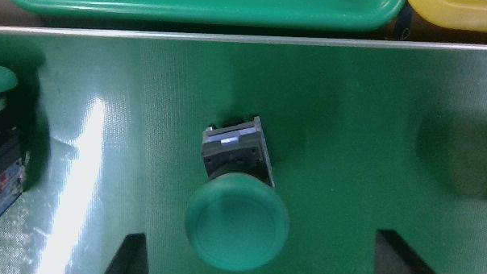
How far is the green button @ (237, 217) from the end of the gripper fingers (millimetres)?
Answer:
Around 24 millimetres.
